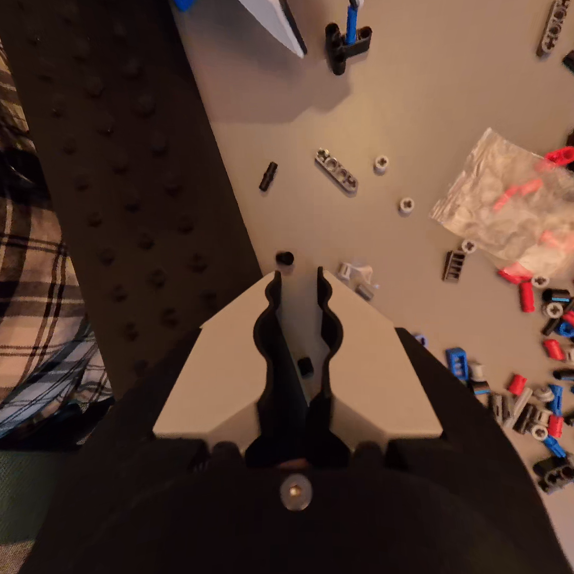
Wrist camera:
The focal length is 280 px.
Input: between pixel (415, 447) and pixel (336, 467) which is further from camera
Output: pixel (336, 467)
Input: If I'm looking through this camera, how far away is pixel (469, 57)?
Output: 0.152 metres
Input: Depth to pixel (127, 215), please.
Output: 0.155 metres
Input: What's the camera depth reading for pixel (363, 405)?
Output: 0.067 metres
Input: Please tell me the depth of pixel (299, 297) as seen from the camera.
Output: 0.159 metres
